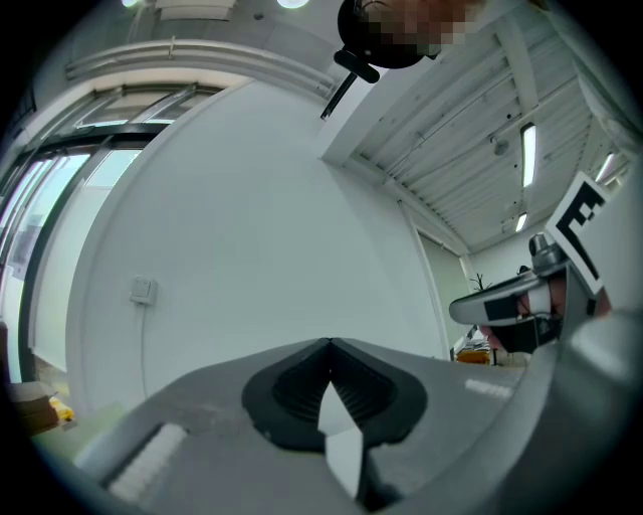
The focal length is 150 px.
1. I'm trying to tell which is farther from the camera, the spot at x=405, y=301 or the spot at x=235, y=352.
spot at x=405, y=301
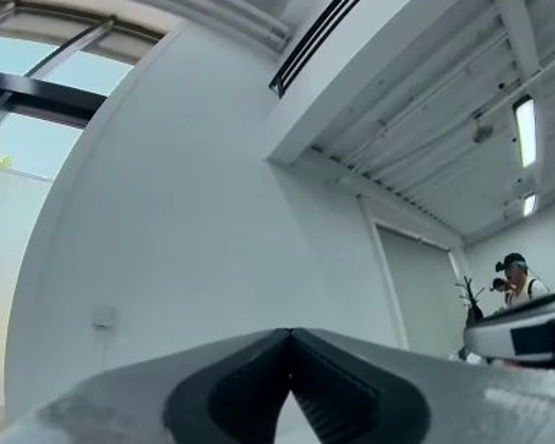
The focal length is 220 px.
2. I'm trying to tell which is farther from the camera, the spot at x=85, y=258 or the spot at x=441, y=217.
spot at x=441, y=217
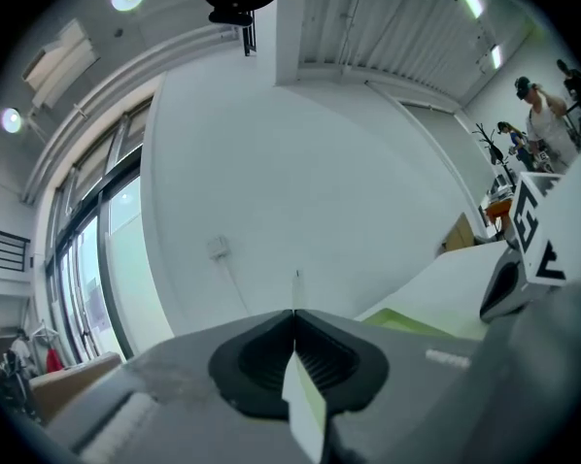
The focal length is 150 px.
3. I'm trying to tell which is farther from the camera, the spot at x=290, y=225 or the spot at x=203, y=118.
spot at x=203, y=118
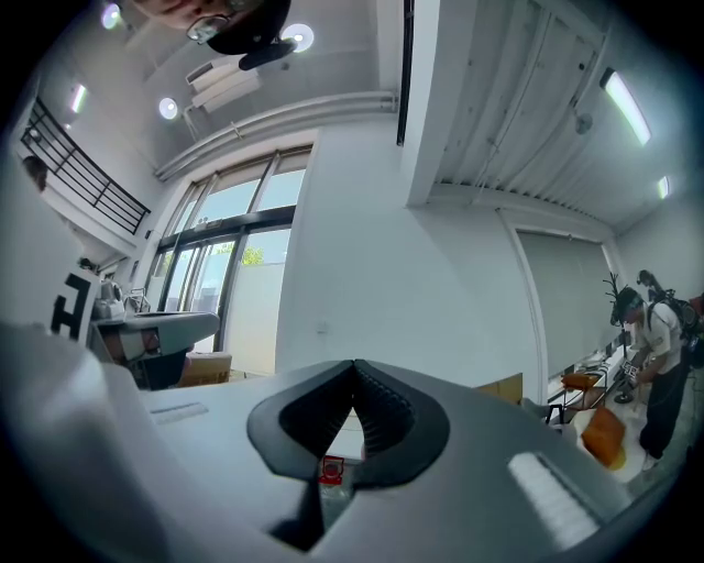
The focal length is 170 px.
4. I'm trying to tell which is farther from the camera, the spot at x=221, y=153 or the spot at x=460, y=234.
spot at x=221, y=153
